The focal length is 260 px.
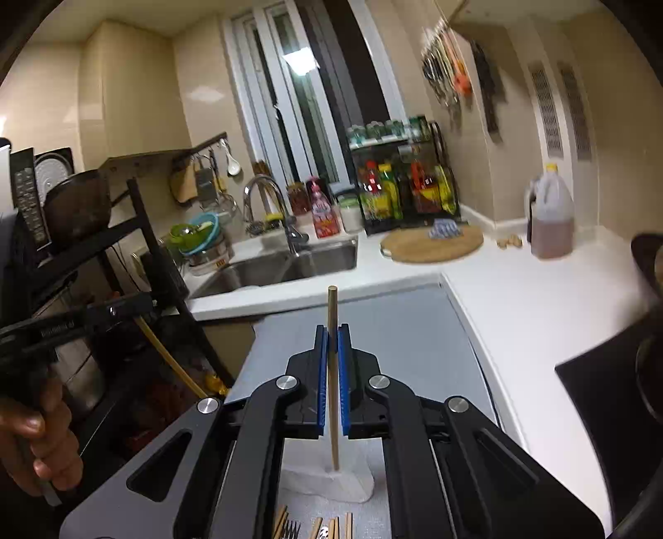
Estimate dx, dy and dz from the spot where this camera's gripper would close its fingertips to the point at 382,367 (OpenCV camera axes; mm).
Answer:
(96, 146, 321)

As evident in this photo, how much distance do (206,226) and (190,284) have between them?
0.943 feet

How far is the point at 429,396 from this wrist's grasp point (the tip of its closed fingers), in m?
0.324

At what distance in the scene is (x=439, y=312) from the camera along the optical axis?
0.536 metres

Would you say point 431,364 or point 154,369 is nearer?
point 431,364

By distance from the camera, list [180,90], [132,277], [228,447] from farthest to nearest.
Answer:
[180,90]
[132,277]
[228,447]

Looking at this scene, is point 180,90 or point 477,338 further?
point 180,90

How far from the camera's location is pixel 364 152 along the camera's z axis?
3.138 feet

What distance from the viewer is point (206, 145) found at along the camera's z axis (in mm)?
1086

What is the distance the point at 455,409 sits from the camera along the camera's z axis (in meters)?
0.063

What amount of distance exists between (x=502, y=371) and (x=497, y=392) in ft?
0.106

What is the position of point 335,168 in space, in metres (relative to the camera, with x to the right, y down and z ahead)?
(0.020, -0.509, 1.188)

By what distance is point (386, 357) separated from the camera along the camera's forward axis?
1.546ft

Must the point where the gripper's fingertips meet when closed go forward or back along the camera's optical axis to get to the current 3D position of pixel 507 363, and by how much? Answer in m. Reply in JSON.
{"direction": "forward", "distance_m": 0.174}

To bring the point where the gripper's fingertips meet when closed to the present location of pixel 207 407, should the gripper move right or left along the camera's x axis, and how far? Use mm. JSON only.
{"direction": "left", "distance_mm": 39}

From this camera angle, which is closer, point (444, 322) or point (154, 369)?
point (444, 322)

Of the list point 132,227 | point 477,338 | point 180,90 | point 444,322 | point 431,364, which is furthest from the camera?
point 180,90

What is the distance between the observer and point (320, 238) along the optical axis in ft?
3.834

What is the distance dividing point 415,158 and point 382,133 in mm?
166

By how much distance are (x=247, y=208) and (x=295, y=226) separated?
26.1 centimetres

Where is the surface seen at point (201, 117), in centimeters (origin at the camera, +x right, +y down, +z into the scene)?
(-67.9, -80.3, 102.5)

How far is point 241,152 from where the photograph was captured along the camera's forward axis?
110.2 centimetres

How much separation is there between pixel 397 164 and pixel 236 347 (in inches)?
38.07

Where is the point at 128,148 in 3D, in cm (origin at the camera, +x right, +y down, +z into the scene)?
(-80.6, -49.0, 67.8)

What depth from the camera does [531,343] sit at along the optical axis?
0.313 meters

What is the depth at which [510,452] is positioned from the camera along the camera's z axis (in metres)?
0.042

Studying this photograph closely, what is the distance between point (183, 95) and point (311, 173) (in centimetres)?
88.4
